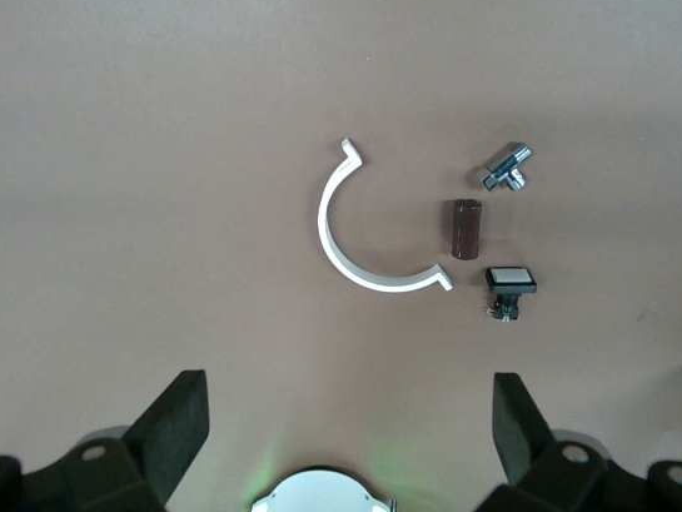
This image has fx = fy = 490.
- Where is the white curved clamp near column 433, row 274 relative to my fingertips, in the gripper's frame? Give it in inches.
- 2.7 in right, 1.4 in down and 14.8 in forward
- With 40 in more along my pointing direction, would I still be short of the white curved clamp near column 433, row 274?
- no
